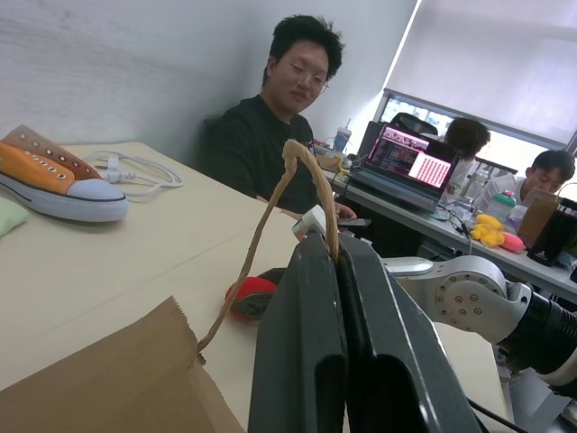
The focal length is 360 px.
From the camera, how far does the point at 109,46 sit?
2.274 feet

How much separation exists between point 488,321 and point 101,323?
0.340m

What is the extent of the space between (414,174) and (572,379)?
3.598ft

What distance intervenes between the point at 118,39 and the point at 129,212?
16.14 inches

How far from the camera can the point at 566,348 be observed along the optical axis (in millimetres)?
290

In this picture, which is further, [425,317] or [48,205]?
[48,205]

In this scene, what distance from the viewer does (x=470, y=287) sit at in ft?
0.986

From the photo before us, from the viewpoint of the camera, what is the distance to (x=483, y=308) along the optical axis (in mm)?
302

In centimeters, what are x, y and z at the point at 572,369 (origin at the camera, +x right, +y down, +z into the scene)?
(23.2, 12.3, 28.5)

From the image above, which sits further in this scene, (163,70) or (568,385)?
(163,70)

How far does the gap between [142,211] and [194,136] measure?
537mm

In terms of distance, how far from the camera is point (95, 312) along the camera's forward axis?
12.86 inches

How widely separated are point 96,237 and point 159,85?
531mm

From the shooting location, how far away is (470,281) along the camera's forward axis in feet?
0.985

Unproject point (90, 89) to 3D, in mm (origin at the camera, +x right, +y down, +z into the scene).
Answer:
(-392, -256, 702)

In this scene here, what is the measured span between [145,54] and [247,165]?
1.224 feet

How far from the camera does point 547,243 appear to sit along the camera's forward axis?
1.090 m

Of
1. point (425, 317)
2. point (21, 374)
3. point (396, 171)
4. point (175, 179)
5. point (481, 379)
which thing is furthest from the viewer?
point (396, 171)

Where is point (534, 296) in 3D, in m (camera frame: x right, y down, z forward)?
(0.216, 0.068, 0.308)

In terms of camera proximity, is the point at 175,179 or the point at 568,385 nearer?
the point at 568,385

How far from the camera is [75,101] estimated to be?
68.6 centimetres

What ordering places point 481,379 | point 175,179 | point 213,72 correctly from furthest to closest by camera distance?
point 213,72 → point 175,179 → point 481,379

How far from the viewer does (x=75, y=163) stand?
48.7 centimetres
